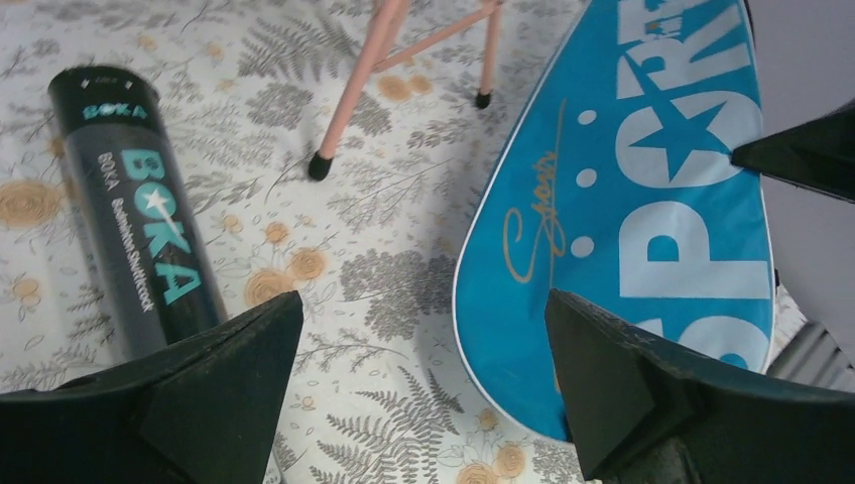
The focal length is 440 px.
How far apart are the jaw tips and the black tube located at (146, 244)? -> Approximately 0.221 metres.
